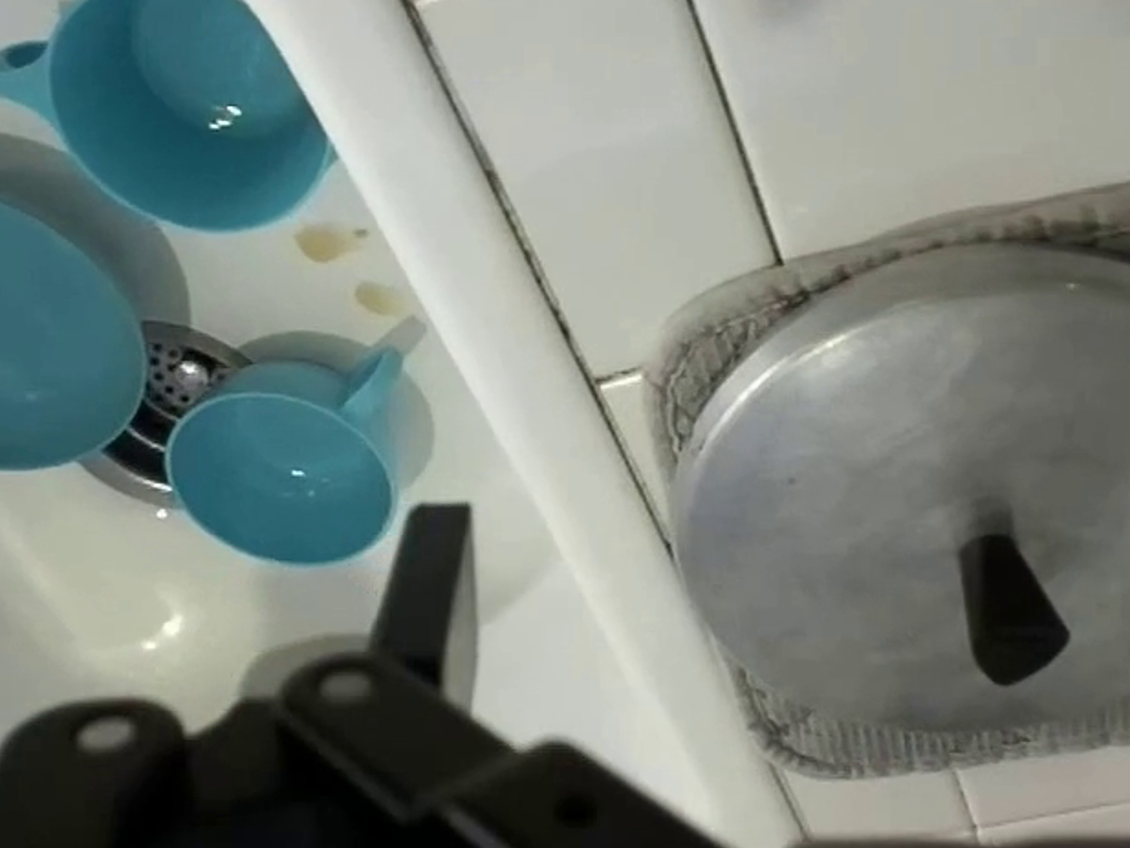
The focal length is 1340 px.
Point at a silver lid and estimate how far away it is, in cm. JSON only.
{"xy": [858, 429], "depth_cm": 31.1}
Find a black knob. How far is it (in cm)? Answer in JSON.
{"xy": [1010, 612], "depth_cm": 30.5}
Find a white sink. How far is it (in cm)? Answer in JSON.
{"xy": [436, 193], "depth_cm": 31.3}
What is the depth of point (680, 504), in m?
0.332
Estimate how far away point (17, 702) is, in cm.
65.4
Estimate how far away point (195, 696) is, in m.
0.685
